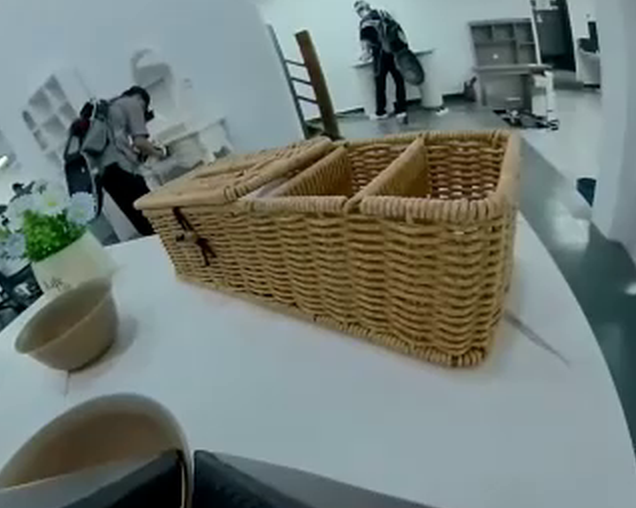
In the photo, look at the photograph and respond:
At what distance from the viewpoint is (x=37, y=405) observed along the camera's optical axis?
0.163 m

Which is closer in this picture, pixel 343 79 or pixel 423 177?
pixel 423 177

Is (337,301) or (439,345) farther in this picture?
(337,301)

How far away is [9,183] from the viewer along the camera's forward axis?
2744 mm

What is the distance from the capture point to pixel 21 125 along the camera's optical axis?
2.396 meters

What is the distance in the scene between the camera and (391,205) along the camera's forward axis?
138mm

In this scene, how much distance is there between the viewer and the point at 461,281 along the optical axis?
0.138 m

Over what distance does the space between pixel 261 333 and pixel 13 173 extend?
4.987 m

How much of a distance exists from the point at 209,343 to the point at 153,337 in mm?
64

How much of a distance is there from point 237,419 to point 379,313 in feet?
0.327

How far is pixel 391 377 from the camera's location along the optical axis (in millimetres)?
166

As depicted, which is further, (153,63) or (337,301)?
(153,63)

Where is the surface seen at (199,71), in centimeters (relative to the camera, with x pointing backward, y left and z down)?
(-218.7, 82.6, -151.3)

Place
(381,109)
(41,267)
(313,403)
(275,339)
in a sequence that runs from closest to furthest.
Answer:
1. (313,403)
2. (275,339)
3. (41,267)
4. (381,109)

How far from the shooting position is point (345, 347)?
0.190 meters

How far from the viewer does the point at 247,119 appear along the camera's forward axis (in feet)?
7.780

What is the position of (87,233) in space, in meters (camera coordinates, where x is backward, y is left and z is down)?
(-0.362, 0.334, -0.045)

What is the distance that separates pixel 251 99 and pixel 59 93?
2057 mm

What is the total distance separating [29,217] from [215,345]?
1.077 feet

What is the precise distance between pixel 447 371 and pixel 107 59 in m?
3.253

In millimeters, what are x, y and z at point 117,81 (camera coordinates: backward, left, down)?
(-2211, 1644, -1688)

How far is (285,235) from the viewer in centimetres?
18.6

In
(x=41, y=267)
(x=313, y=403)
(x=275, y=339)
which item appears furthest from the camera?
(x=41, y=267)
